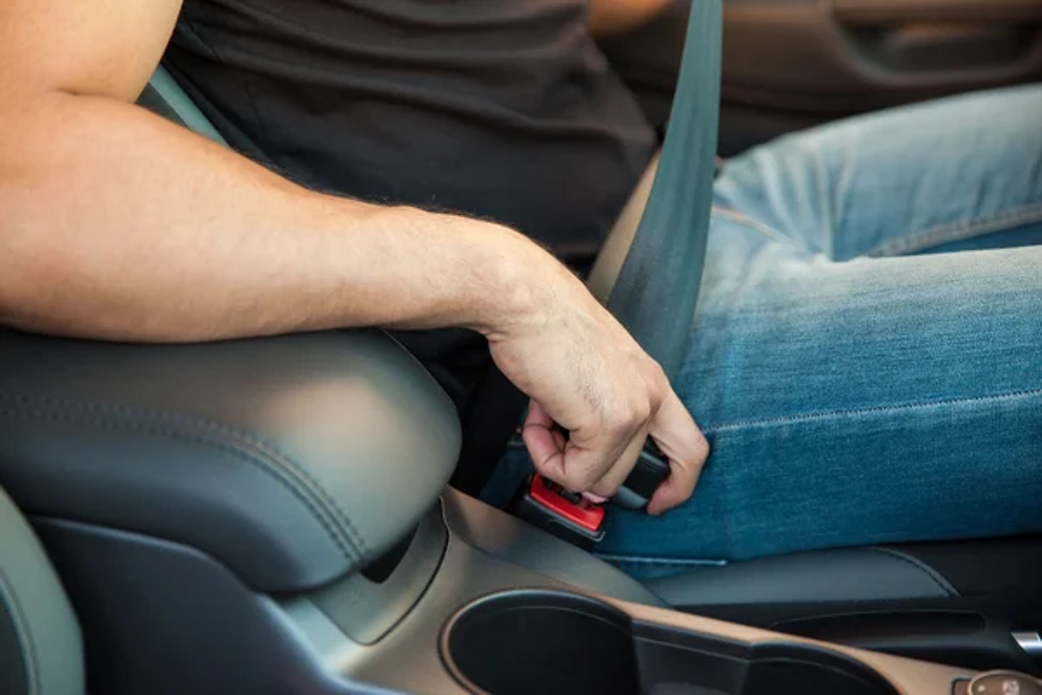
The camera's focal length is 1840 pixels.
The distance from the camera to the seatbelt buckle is 0.939 meters.
